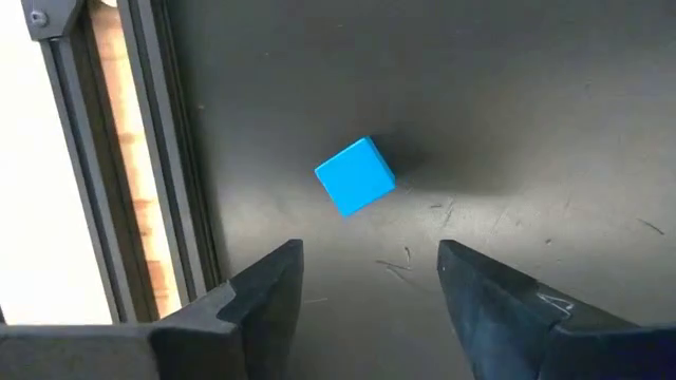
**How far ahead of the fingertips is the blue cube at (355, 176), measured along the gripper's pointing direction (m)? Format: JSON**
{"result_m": 0.06}

